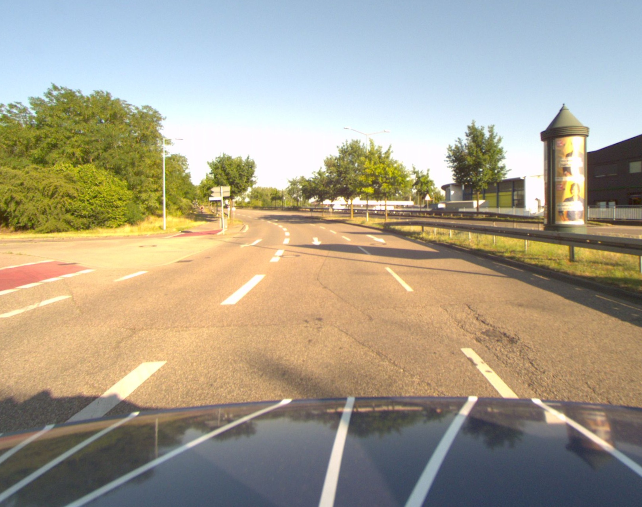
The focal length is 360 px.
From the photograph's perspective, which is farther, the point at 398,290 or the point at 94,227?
the point at 94,227

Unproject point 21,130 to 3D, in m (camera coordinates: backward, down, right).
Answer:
(-41.86, -13.86, -32.88)

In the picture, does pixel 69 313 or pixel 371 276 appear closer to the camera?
pixel 69 313

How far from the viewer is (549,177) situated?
13514 mm

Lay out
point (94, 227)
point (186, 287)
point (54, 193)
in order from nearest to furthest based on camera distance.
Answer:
point (186, 287) < point (54, 193) < point (94, 227)

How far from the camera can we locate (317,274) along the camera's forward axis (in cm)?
1017

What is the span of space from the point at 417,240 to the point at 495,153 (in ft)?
74.8

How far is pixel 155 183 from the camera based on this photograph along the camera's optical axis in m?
40.7

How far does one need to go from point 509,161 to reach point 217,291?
3399cm

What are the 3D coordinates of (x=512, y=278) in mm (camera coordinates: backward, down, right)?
(-7972, 571, 4404)

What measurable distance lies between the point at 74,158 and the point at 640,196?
2161 inches

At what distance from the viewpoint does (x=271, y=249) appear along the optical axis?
54.8 feet

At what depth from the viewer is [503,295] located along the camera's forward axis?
6.63 metres

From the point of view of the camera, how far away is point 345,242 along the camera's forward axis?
18.5 m

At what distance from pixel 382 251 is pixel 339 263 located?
2.96m

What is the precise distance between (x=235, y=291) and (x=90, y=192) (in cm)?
2894

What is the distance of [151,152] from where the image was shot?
144 ft

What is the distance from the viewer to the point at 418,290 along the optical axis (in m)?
7.46

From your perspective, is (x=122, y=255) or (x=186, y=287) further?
(x=122, y=255)

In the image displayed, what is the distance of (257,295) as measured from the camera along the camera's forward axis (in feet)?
25.8

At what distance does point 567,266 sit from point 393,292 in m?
4.37

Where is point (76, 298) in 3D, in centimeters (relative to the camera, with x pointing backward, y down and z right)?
(-815, 89, -504)

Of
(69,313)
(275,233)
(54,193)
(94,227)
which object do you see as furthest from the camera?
(94,227)
